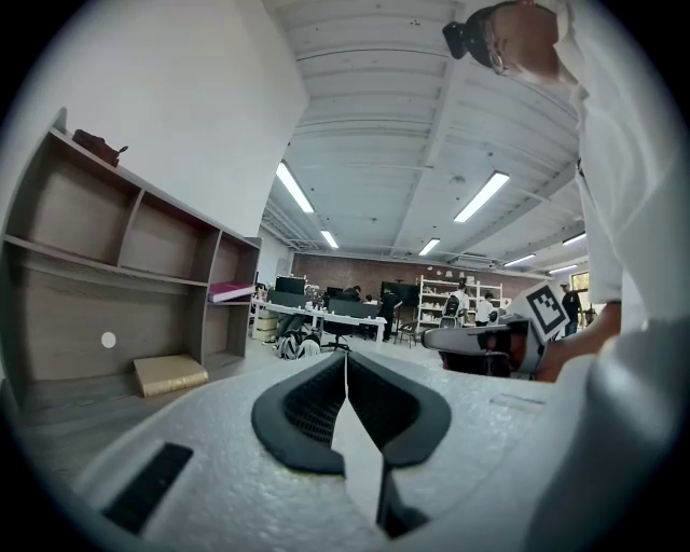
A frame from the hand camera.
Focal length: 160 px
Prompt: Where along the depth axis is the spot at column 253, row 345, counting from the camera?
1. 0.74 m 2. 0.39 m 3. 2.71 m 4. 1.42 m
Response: 3

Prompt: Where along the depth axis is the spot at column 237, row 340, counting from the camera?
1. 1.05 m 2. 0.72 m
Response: 2

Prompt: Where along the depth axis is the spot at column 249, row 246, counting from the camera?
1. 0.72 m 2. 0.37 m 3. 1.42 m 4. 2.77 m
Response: 1

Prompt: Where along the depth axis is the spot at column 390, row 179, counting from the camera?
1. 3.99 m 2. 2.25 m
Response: 2

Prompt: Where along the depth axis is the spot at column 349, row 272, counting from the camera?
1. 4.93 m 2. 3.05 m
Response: 1

